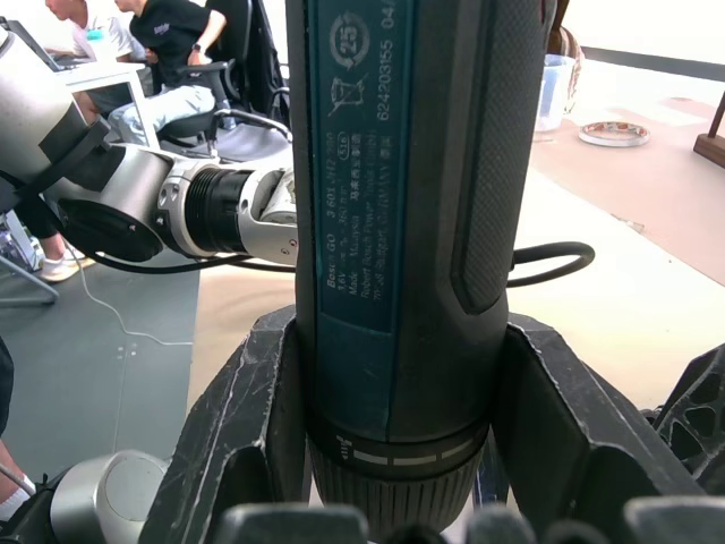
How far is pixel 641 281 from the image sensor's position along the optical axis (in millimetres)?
347

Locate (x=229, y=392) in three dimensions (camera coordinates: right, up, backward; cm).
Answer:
(-2.0, -1.8, -6.4)

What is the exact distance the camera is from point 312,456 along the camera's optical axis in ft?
0.292

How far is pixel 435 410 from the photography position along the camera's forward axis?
0.236 ft

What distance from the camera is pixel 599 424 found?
5.8 cm

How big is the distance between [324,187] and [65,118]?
0.258 meters

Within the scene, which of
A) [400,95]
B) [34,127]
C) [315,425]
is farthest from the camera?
[34,127]

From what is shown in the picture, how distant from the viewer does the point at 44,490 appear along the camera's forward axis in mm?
344

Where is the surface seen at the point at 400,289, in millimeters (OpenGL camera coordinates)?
(5, -3, -62)

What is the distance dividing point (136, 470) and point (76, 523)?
0.186 feet

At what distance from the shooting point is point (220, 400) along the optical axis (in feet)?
0.206

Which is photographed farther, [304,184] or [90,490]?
[90,490]

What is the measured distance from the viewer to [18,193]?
0.252m

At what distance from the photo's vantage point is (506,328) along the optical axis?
0.079m

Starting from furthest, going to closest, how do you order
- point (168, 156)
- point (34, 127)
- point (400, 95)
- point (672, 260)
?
1. point (672, 260)
2. point (168, 156)
3. point (34, 127)
4. point (400, 95)

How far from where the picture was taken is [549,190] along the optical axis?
0.502 meters

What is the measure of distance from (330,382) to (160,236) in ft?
0.838

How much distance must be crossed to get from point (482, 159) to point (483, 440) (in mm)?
54

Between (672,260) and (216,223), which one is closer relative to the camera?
(216,223)

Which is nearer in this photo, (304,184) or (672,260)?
(304,184)

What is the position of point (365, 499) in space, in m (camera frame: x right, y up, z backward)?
(0.000, -0.042, -0.081)

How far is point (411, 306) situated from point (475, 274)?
10 mm

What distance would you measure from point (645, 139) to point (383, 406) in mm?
690
